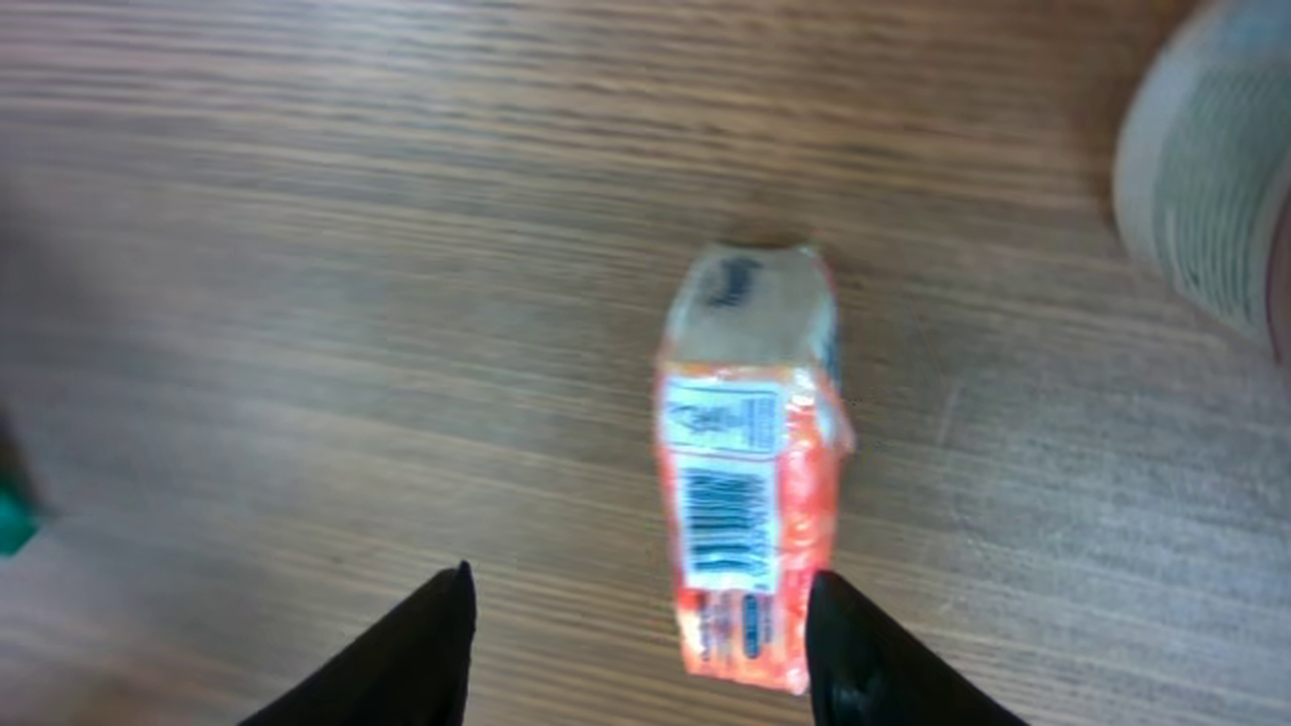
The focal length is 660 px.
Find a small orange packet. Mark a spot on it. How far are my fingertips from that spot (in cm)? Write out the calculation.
Where the fingertips would meet: at (637, 601), depth ≈ 9.5 cm
Small orange packet: at (751, 422), depth ≈ 9.9 cm
Forward = object depth - fingertip depth = 9.9 - 9.5 = 0.4 cm
Right of the fingertips ≈ 1.7 cm
Down from the fingertips ≈ -2.6 cm
Distance = sqrt(forward^2 + right^2 + down^2) = sqrt(0.4^2 + 1.7^2 + (-2.6)^2) = 3.1 cm
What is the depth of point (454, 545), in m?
0.206
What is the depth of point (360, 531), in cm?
21.2
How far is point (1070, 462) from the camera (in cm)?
14.9
